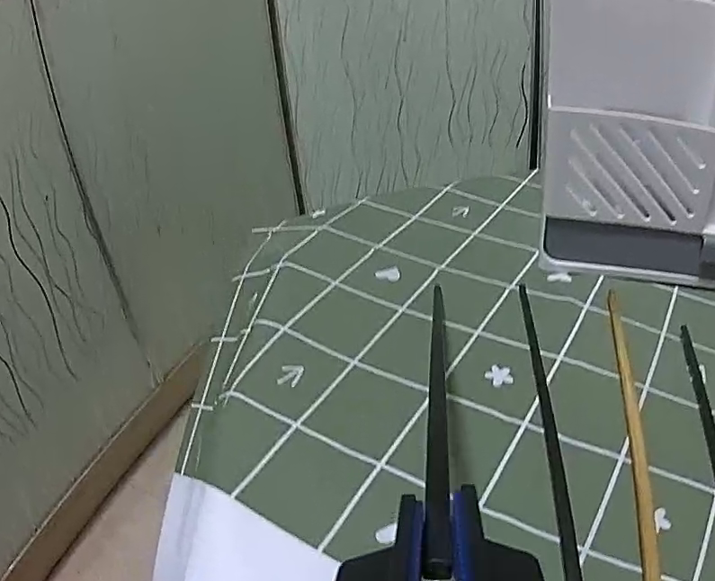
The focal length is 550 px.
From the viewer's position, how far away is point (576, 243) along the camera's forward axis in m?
0.330

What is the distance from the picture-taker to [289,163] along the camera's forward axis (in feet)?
3.473

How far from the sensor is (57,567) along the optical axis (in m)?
0.689

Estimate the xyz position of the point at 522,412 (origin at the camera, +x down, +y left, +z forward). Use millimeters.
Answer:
(58, -79, 252)

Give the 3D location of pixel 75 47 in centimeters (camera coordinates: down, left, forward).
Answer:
(-31.9, 36.2, 59.0)

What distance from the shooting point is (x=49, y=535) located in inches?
26.06

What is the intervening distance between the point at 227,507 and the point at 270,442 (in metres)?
0.041

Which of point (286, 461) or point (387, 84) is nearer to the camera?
point (286, 461)

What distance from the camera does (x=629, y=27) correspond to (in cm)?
26.3

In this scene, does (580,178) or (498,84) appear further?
(498,84)

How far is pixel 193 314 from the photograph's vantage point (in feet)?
2.983

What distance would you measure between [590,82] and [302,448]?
0.850ft

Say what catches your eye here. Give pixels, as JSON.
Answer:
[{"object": "black chopstick", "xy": [437, 411]}]

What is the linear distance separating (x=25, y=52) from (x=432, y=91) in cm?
59.7

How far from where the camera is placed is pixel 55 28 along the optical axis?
55.3 centimetres

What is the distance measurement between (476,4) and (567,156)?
21.76 inches

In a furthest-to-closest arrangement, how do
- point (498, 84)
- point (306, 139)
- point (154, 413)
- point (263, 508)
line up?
point (306, 139) > point (154, 413) > point (498, 84) > point (263, 508)

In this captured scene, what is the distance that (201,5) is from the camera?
0.753 m
